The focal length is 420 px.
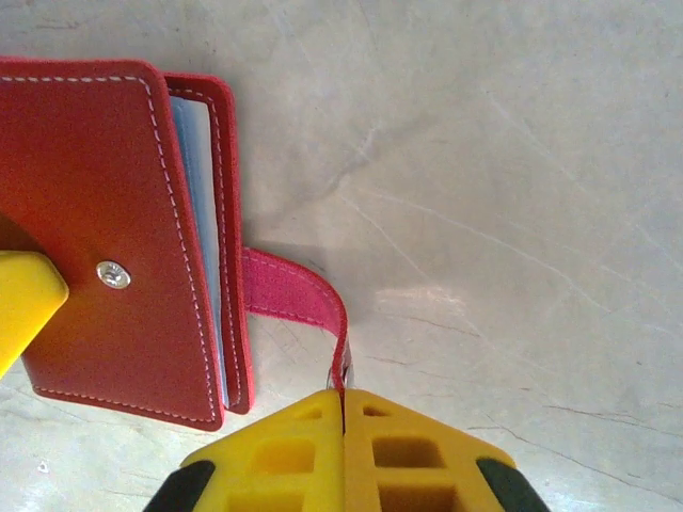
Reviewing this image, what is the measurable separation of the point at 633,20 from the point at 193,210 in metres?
0.095

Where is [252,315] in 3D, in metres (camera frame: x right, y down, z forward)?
(-0.025, 0.017, 0.124)

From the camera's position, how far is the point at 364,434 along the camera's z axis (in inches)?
2.79

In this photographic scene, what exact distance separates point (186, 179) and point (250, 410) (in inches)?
3.24

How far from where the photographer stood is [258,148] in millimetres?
98

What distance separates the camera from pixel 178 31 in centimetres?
8.9

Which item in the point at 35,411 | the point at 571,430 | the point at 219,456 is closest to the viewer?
the point at 219,456

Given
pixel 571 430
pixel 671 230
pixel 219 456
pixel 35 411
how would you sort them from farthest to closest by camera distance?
pixel 35 411 > pixel 571 430 > pixel 671 230 > pixel 219 456

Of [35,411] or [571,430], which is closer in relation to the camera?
[571,430]

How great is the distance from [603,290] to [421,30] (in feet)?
0.239

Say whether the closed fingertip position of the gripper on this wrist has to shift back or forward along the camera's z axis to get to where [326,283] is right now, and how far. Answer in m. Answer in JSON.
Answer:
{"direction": "forward", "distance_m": 0.020}

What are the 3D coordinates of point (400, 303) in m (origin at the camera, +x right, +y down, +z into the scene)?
(0.017, 0.012, 0.112)

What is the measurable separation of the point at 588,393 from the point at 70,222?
0.144 metres

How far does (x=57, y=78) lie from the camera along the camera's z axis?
84 millimetres

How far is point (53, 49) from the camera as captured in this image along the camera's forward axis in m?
0.096

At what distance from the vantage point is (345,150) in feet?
0.311

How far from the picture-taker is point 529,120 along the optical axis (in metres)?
0.085

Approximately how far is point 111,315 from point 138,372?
2.2 cm

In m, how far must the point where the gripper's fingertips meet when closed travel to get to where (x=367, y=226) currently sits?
0.044

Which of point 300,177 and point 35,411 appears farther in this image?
point 35,411

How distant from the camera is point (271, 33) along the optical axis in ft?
0.282

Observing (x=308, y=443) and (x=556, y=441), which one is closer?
(x=308, y=443)

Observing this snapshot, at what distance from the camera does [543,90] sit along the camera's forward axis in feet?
0.268

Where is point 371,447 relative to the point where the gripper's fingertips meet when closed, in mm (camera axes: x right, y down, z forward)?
(4, -4, -24)

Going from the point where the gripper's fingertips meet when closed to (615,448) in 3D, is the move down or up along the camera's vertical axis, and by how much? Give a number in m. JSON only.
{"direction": "down", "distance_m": 0.022}

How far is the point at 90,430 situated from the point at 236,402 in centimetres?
8.3

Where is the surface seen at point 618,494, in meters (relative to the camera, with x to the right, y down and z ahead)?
(0.090, 0.075, 0.132)
